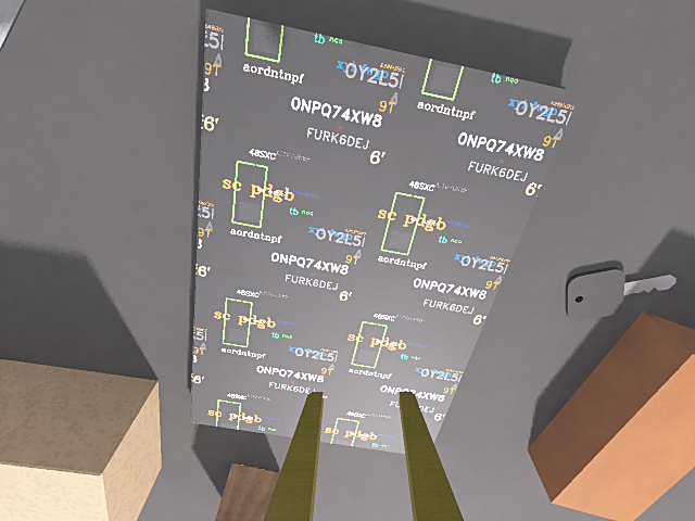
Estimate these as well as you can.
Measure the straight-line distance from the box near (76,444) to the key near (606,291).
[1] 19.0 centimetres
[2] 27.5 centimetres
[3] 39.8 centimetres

2

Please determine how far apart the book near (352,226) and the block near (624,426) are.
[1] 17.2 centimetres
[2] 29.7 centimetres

1

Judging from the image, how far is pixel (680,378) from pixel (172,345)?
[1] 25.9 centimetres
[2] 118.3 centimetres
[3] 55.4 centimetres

1

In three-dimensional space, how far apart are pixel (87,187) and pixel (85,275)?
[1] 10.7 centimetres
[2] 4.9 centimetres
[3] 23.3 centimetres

2

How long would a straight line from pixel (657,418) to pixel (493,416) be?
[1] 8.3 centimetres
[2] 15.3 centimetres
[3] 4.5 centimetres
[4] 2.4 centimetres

1

